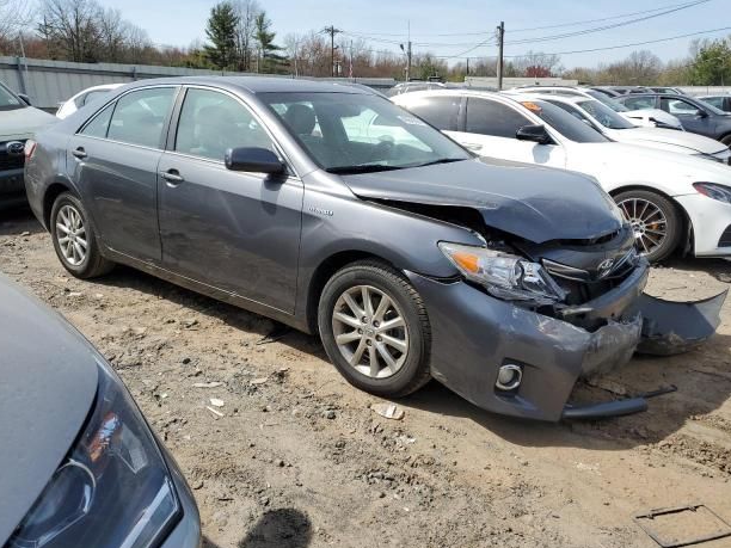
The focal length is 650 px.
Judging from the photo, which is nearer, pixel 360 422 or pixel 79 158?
pixel 360 422

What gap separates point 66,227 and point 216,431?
2.90m

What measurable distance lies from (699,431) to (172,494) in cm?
277

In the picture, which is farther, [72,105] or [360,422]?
[72,105]

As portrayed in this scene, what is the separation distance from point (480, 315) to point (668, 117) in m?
14.3

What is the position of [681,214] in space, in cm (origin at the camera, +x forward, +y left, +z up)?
(610, -298, 56)

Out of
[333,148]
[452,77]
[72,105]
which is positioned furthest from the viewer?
[452,77]

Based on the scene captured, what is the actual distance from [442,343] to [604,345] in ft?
2.50

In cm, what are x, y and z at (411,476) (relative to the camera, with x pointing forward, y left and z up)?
(285, -20, -89)

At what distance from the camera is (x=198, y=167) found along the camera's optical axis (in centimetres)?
408

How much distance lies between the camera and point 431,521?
256cm

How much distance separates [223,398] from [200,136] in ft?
5.72

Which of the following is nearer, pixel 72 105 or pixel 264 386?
pixel 264 386

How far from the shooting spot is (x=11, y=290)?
6.19 feet

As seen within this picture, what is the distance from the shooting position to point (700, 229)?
5923 millimetres

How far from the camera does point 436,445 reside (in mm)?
3091

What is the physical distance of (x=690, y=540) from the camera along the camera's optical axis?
8.12 feet

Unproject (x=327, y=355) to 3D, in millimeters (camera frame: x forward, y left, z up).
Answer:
(3727, 216, -466)

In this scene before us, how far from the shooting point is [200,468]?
288 centimetres

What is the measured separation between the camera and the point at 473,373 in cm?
300

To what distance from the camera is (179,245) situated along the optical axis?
13.9 ft

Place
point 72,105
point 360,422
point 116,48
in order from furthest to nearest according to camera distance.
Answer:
point 116,48 → point 72,105 → point 360,422

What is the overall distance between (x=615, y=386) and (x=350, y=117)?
233 centimetres
